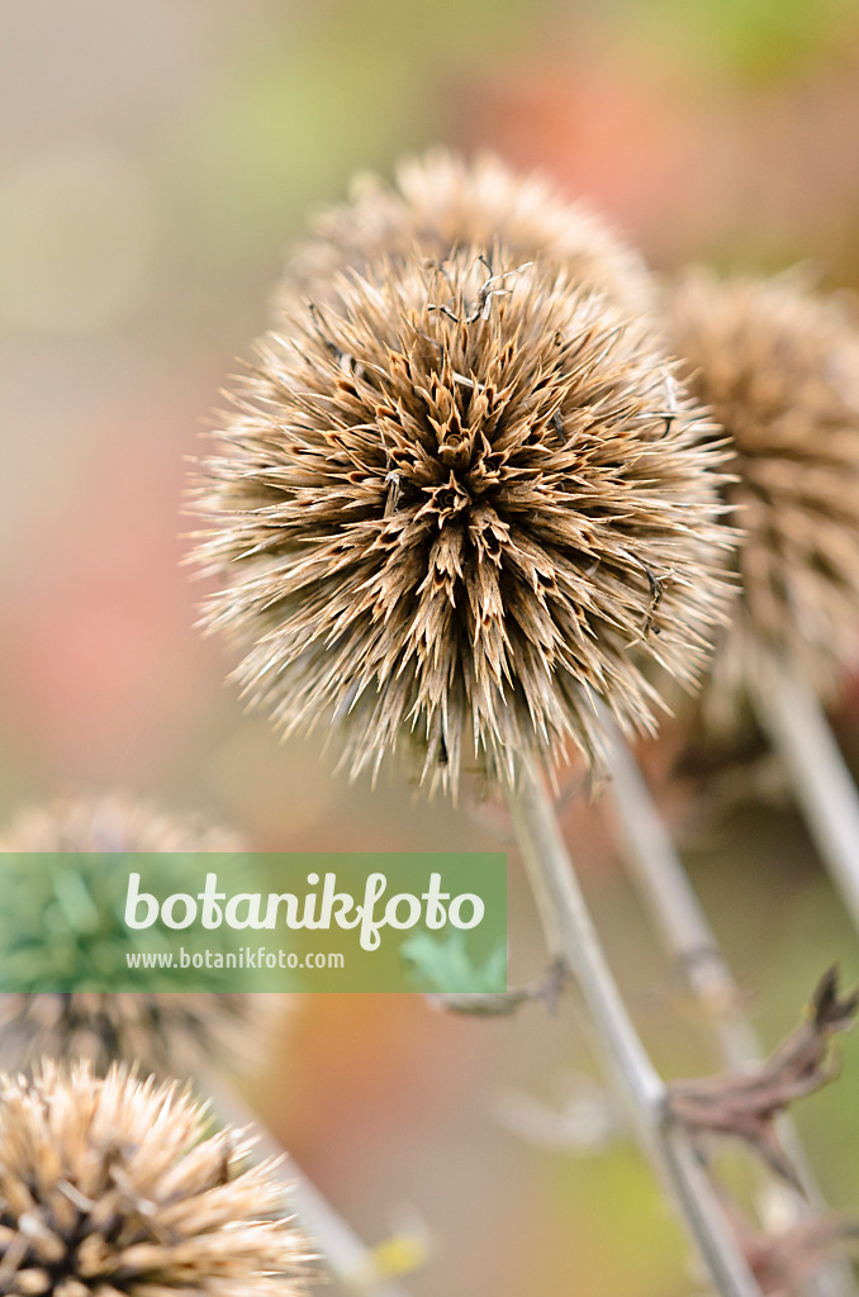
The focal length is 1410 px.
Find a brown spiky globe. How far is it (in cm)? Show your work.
Position in the image: (460, 519)
Endpoints: (199, 507), (724, 531)
Span in the image = √((724 − 199)² + (531 − 507)²) = 526 px
True span ≈ 4.2 cm
Depth = focal length × true span / span in the image = 1410 × 4.2 / 526 = 11.3 cm
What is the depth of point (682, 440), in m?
0.115
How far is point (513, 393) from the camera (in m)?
0.112
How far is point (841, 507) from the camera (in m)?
0.151
